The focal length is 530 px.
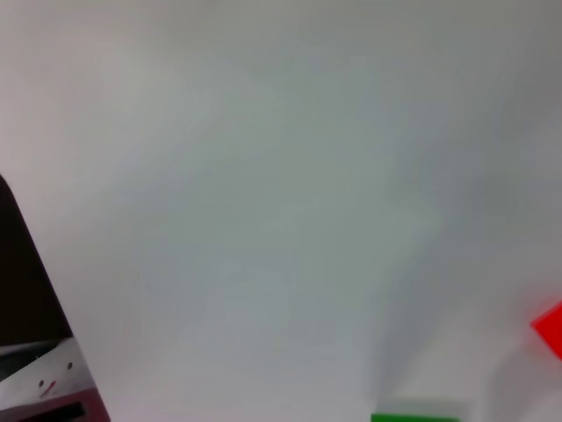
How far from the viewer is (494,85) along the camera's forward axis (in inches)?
8.52

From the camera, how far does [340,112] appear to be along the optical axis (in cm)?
23.2

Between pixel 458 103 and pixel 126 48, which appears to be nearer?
pixel 458 103

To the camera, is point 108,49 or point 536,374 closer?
point 536,374

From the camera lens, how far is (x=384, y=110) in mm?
227

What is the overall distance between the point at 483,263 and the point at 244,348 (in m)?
0.10

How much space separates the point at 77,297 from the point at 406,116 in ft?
0.57

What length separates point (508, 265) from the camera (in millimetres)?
208

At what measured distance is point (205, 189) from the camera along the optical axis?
24.6 centimetres

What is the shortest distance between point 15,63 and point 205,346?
0.18 metres

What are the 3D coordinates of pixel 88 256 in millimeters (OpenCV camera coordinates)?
(-96, 21, 259)

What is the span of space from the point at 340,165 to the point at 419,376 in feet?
0.30

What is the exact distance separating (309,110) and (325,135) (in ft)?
0.05

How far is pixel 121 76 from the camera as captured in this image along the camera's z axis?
0.869ft

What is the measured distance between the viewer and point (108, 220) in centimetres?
25.8

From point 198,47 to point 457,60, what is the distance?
11.8 cm

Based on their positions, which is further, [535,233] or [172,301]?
[172,301]

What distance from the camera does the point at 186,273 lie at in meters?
0.24

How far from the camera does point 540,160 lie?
0.21 meters

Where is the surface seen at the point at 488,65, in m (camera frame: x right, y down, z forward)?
(0.082, -0.060, 0.218)

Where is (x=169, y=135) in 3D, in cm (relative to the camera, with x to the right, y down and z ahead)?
(-5.6, -3.7, 25.4)
